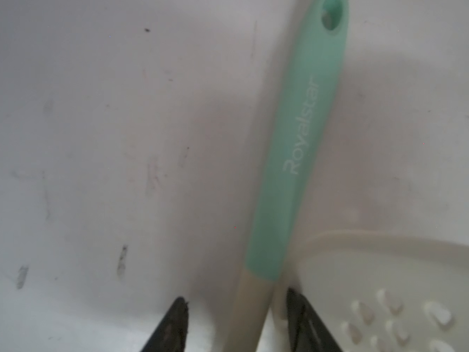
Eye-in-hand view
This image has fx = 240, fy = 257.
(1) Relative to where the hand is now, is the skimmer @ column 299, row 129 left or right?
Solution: Right!
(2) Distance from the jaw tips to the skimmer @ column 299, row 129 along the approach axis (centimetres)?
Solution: Close to 2.1 cm.
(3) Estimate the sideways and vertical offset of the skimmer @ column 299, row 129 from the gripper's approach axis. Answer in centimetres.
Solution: Move 2.3 cm right and 6.2 cm up.
